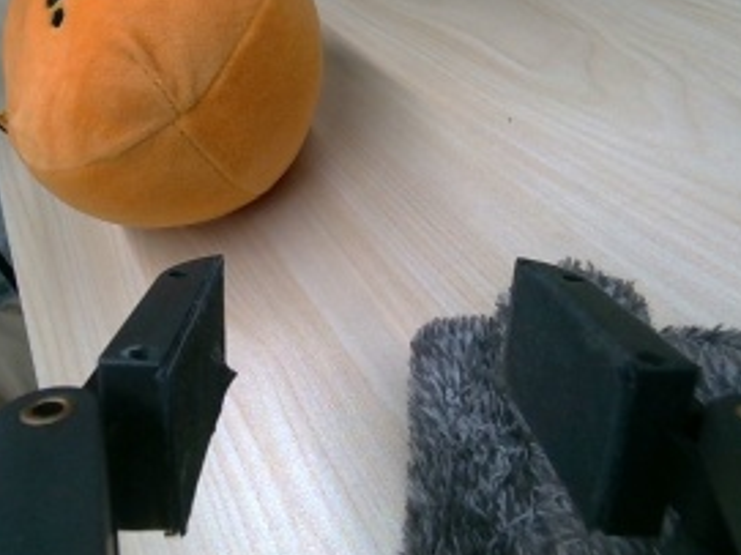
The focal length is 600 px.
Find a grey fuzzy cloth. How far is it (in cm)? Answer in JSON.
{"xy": [490, 531], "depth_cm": 12.7}
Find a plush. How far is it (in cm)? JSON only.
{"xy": [162, 28], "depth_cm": 17.3}
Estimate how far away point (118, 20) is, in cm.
17.2
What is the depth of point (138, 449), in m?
0.072
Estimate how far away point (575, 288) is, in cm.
8.7
